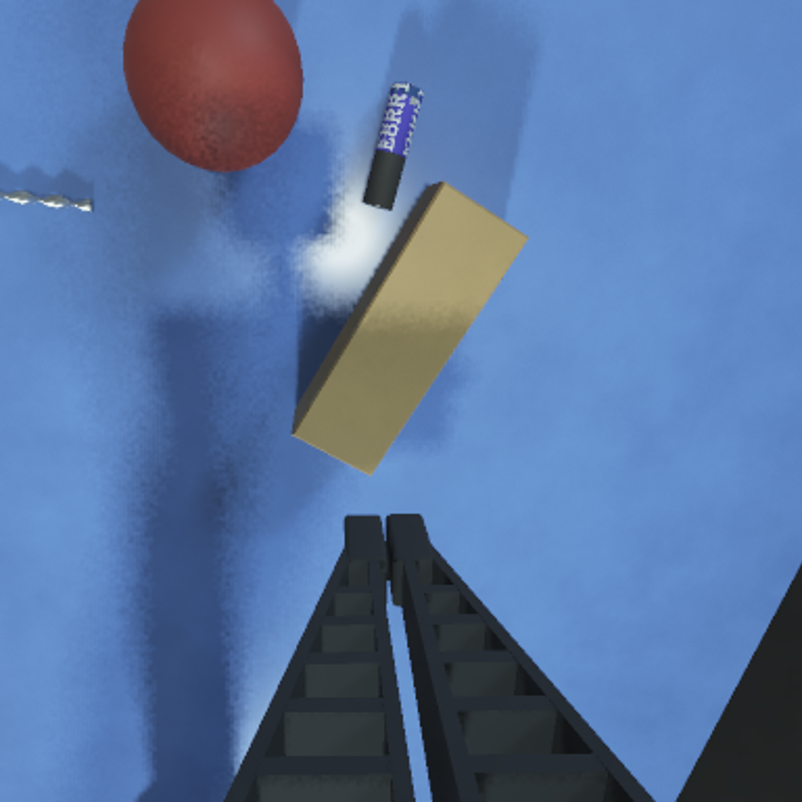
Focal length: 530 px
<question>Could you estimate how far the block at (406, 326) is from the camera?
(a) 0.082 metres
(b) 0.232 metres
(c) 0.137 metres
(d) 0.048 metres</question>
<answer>(b) 0.232 metres</answer>
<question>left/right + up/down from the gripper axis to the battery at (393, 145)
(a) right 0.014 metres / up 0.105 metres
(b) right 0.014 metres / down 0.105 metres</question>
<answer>(a) right 0.014 metres / up 0.105 metres</answer>
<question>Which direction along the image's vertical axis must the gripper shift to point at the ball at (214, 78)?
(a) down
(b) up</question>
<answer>(b) up</answer>
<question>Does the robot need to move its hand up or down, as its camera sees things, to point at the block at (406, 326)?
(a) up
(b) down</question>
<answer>(a) up</answer>
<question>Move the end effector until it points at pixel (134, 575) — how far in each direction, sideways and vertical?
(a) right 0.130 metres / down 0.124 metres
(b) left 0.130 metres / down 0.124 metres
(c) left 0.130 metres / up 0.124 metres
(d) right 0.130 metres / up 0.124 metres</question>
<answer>(b) left 0.130 metres / down 0.124 metres</answer>
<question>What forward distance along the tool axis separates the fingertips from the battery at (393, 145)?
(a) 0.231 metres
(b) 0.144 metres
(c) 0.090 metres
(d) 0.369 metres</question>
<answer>(b) 0.144 metres</answer>
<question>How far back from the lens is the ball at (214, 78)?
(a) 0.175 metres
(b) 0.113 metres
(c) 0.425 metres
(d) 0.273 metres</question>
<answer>(a) 0.175 metres</answer>
